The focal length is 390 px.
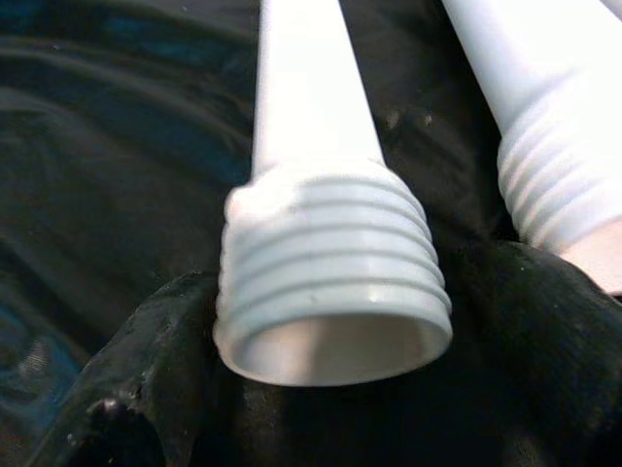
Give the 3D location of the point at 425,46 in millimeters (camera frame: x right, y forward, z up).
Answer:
(50, 173, 81)

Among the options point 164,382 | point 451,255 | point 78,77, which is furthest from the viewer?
point 78,77

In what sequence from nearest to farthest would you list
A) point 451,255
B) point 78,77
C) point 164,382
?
point 164,382
point 451,255
point 78,77

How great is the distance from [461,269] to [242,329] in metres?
0.054

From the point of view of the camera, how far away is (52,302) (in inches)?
4.44

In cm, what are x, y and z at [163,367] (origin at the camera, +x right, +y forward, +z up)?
(-2.3, 6.2, -2.2)

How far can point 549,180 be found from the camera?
84mm

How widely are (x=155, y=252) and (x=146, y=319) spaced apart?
5.6cm

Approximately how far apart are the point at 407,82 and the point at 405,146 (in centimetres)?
4.0

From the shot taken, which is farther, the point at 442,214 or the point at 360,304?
the point at 442,214

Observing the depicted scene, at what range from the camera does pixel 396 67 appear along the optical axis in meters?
0.166

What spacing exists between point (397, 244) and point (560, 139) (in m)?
0.044

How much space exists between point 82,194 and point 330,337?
0.105m

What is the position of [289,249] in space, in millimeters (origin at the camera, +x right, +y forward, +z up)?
(-4, 71, -4)

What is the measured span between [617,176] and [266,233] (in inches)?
2.63

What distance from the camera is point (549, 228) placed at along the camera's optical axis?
8.4 centimetres

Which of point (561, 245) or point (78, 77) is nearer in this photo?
point (561, 245)

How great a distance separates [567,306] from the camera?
6.5cm

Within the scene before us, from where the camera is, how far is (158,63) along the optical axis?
0.192 meters

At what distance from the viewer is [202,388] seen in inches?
2.94

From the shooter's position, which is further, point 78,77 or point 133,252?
point 78,77

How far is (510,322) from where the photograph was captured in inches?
2.98

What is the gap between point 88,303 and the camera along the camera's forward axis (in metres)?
0.111
